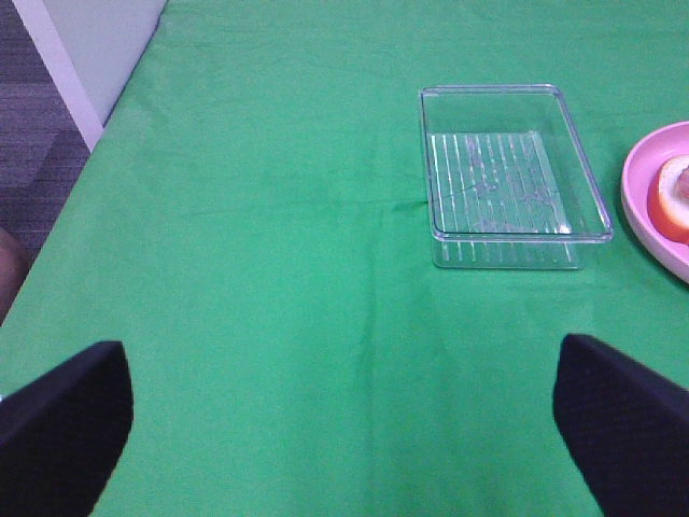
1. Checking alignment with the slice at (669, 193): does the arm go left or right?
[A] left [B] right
[B] right
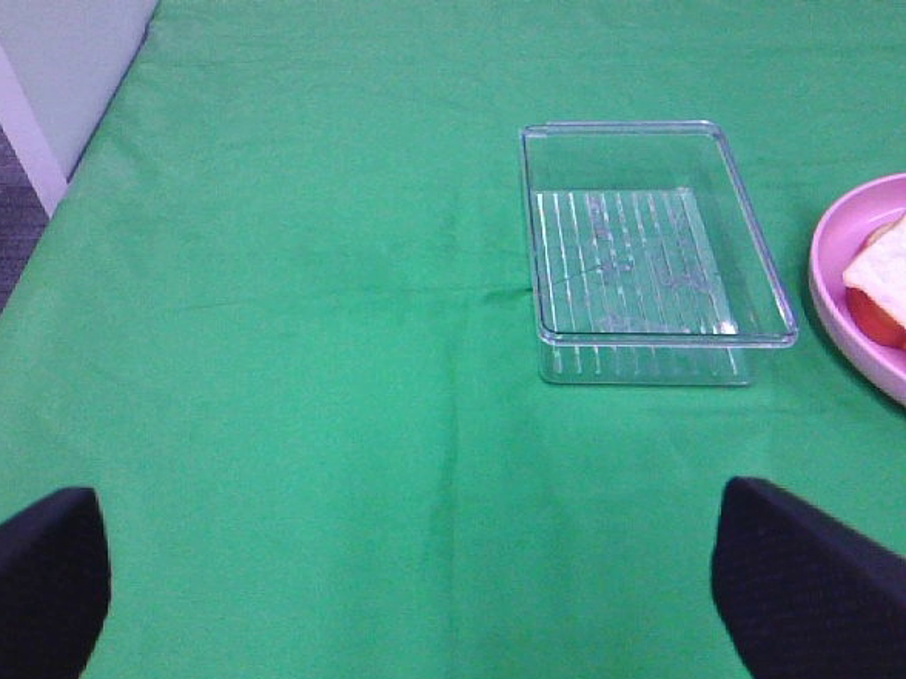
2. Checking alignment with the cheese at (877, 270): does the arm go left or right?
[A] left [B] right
[B] right
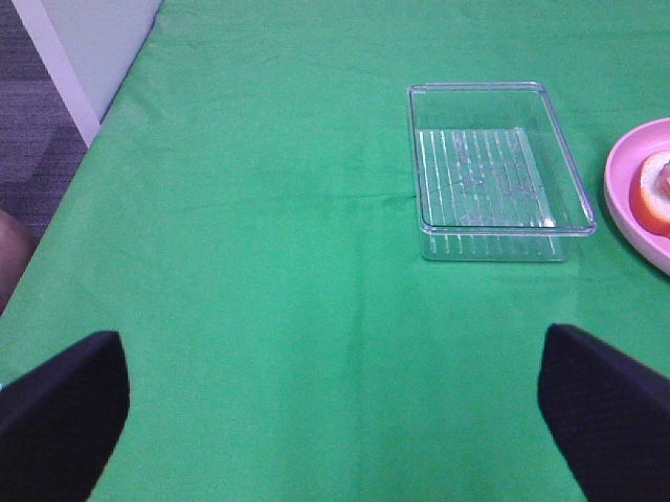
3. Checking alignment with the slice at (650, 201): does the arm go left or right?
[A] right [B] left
[A] right
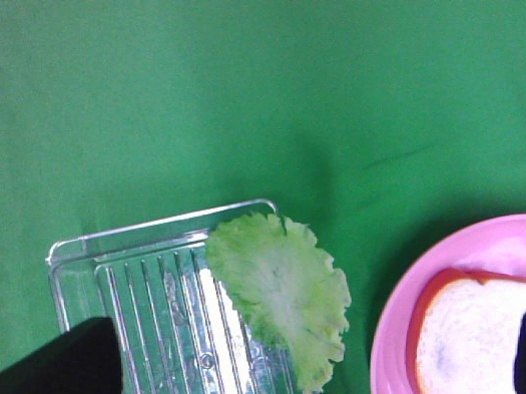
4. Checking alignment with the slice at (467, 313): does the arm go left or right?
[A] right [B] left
[A] right
